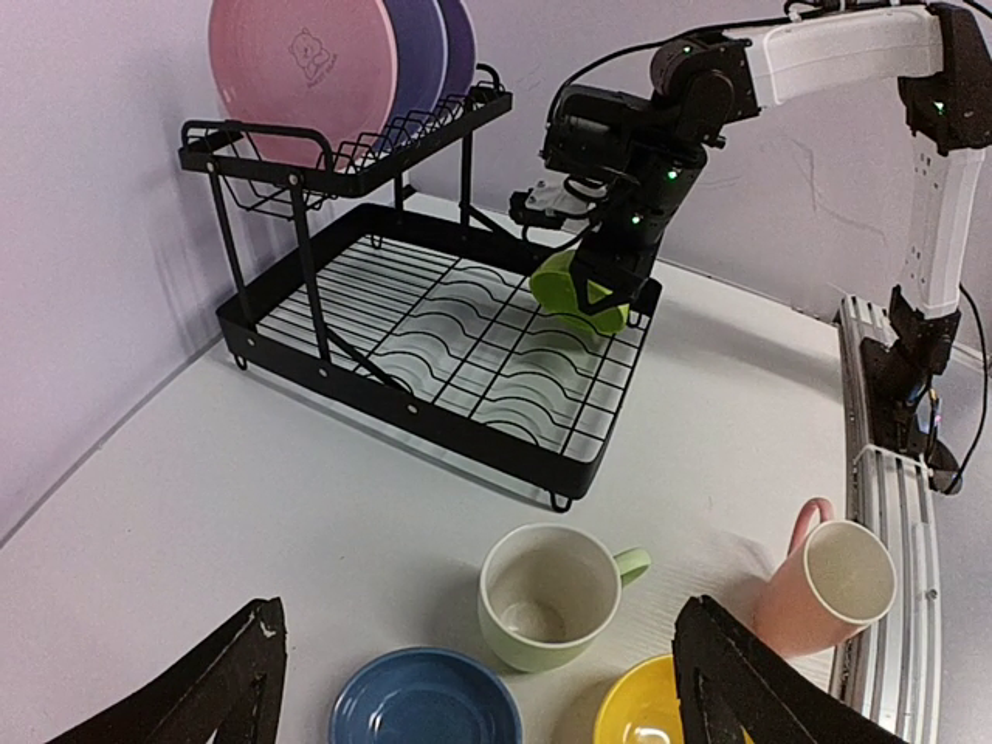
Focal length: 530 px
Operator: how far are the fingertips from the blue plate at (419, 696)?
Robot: 27.1 centimeters
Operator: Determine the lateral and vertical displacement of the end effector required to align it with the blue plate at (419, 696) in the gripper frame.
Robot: left 4.1 centimeters / down 24.1 centimeters
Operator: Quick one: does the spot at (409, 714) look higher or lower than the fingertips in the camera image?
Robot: lower
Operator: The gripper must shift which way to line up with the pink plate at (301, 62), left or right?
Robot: left
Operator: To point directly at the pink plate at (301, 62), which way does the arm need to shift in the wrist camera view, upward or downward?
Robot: up
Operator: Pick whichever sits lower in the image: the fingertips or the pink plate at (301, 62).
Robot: the fingertips
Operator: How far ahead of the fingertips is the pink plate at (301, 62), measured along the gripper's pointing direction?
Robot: 36.3 centimeters
